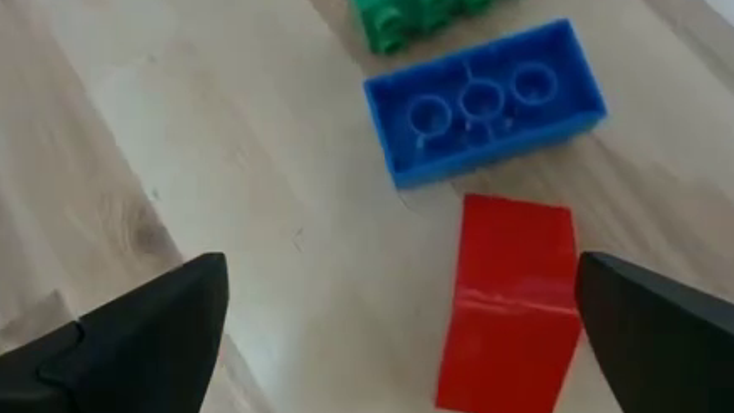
### Would the spot at <691, 14> be more than 0.1 m from the camera in this shot? Return a boolean.
true

### Would the spot at <192, 225> be more than 0.1 m from the camera in this shot? Return a boolean.
true

### Would the spot at <330, 7> be more than 0.3 m from the camera in this shot? Return a boolean.
false

### Would the spot at <175, 371> be more than 0.048 m from the camera in this shot? Return a boolean.
true

### Would the spot at <47, 336> be more than 0.16 m from the camera in this shot? Return a boolean.
false

### Would the spot at <94, 193> be more than 0.1 m from the camera in this shot? Return a boolean.
true

### the depth at the spot at <353, 180>? Roughly is fine.
approximately 0.18 m

### Any idea how far the spot at <353, 180> is from the spot at <47, 336>? Roughly is fine.
approximately 0.12 m

